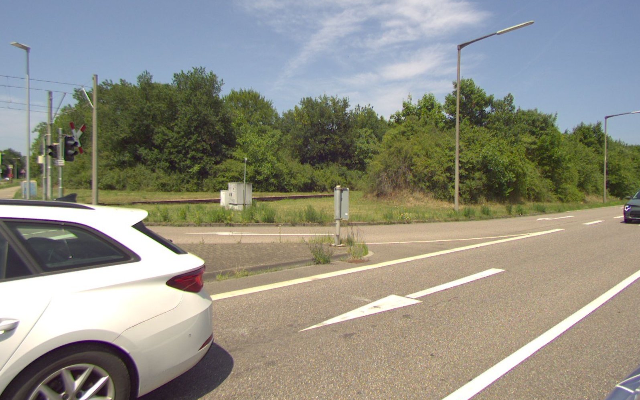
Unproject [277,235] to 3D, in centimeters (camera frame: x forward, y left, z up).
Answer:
(1242, 133, -107)

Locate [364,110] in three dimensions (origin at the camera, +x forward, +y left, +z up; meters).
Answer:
(61.98, -6.94, 13.43)

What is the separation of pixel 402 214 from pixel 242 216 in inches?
280

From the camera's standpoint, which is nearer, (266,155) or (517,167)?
(517,167)

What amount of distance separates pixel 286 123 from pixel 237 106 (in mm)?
10762

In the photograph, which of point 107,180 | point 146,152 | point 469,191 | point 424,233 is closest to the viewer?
point 424,233

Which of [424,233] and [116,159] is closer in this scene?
[424,233]

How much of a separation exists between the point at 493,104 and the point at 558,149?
24.4 feet

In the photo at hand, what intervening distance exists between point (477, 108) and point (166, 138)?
30235 millimetres

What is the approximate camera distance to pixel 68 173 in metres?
39.4

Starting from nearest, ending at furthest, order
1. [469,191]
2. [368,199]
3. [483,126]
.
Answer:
[469,191] → [368,199] → [483,126]

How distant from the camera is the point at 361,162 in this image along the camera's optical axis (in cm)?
5821

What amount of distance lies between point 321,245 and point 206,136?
35.5m

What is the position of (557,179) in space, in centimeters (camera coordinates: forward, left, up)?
(3686, -2166, 175)

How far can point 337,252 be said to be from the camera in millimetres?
8796

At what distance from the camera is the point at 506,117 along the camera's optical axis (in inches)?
1294

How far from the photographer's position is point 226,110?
4653 centimetres

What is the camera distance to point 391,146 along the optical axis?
30426 mm

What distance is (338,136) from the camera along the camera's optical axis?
55.5 meters

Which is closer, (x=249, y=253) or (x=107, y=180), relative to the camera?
(x=249, y=253)

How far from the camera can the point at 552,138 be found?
35.8 meters

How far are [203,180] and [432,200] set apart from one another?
24.3m

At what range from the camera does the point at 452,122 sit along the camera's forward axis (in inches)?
1422
